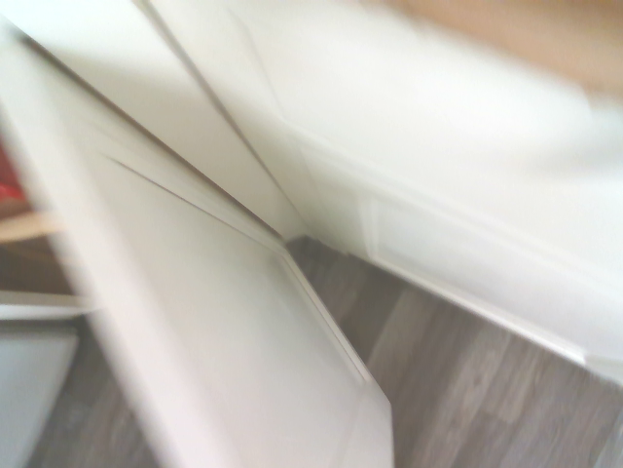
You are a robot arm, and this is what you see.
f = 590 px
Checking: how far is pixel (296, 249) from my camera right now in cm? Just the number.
100.4
